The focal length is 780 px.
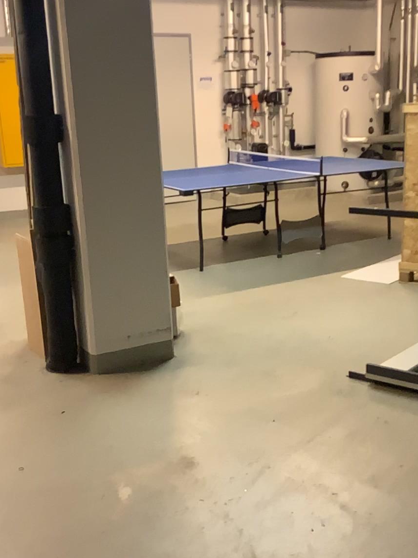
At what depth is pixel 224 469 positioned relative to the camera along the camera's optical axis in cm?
321

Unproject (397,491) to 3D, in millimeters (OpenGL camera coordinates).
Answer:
(727, -822, -2960)

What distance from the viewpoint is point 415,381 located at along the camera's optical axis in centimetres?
389

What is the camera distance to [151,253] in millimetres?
4438

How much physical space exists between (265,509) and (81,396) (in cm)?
147

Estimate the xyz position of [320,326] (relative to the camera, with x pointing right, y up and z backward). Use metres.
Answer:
(0.71, -0.30, -4.93)

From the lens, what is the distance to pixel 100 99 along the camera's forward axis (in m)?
4.12

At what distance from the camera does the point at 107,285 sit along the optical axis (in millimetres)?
4343

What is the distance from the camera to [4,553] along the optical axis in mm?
2710

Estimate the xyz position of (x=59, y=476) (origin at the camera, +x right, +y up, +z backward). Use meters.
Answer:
(-0.61, -0.81, -3.22)

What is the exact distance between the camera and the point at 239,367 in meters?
4.33

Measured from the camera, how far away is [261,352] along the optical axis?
14.9 ft

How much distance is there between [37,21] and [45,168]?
0.75 meters

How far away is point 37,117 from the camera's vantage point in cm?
417

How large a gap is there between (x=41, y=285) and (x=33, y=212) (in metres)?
0.41
